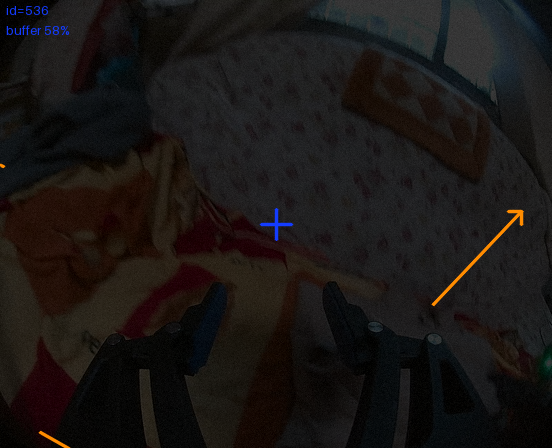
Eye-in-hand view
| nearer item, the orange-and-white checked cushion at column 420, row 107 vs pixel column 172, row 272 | pixel column 172, row 272 |
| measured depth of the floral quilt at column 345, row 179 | 389mm |
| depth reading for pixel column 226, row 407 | 127mm |
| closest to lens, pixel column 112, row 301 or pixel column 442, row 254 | pixel column 112, row 301 |
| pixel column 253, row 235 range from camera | 388mm |
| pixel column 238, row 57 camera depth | 404mm |
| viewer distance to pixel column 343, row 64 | 358mm |
